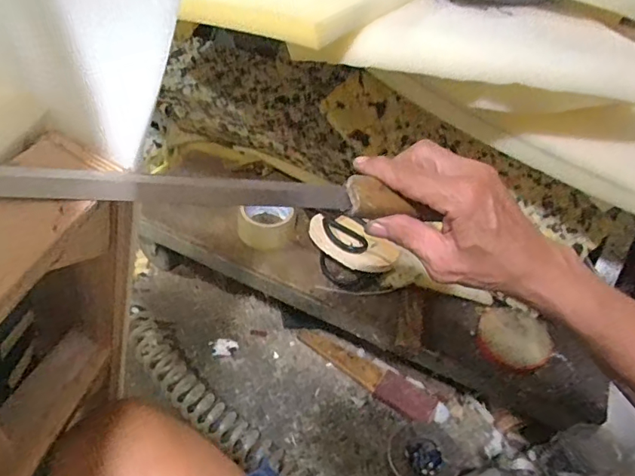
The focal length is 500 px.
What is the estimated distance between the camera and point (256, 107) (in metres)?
0.862

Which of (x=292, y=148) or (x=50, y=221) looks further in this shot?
(x=292, y=148)

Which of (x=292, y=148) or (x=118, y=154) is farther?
(x=292, y=148)

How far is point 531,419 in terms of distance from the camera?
721 millimetres

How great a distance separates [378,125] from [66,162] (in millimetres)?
550

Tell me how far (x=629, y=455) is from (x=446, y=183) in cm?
60.8

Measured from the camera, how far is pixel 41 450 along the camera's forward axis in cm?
39.6

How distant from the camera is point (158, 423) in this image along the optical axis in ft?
1.352

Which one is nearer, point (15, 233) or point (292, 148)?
point (15, 233)

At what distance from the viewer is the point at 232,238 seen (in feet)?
2.719

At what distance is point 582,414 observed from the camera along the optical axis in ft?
2.265

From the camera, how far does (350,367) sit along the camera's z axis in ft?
2.847

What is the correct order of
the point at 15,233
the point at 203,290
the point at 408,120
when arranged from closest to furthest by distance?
the point at 15,233, the point at 408,120, the point at 203,290

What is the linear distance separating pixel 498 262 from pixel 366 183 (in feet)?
0.342

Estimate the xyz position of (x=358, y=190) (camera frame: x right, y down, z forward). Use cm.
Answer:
(2.8, -3.3, 34.3)

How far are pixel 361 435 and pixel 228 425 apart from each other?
0.706 ft

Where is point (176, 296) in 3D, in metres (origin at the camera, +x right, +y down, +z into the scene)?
(-0.280, 0.116, 0.986)

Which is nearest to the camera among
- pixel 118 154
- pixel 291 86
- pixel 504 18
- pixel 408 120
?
pixel 118 154

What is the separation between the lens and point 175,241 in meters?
0.850

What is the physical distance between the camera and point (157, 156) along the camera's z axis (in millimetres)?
1221

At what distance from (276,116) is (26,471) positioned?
62.7 cm

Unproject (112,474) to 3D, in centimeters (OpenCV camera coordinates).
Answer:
(-16.1, 18.7, 39.0)

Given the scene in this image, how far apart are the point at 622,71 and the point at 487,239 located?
53.3 cm
